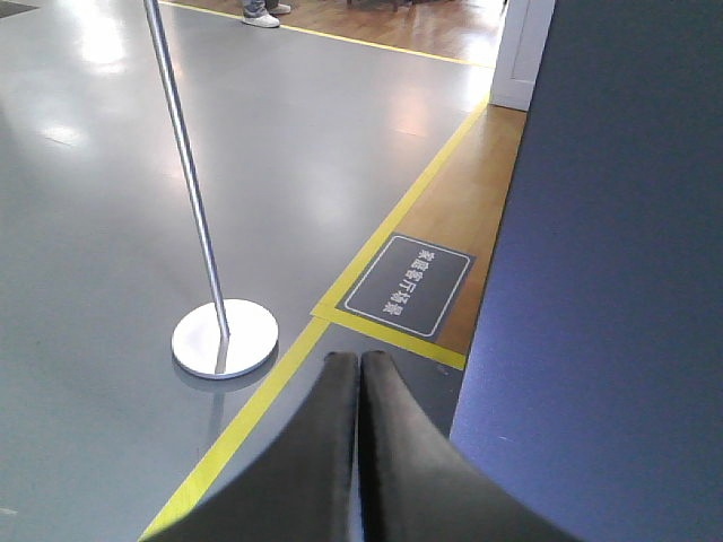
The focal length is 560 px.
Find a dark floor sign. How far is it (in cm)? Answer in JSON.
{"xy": [404, 290], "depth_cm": 174.5}
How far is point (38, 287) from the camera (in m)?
1.708
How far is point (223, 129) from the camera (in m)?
2.649
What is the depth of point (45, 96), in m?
2.884
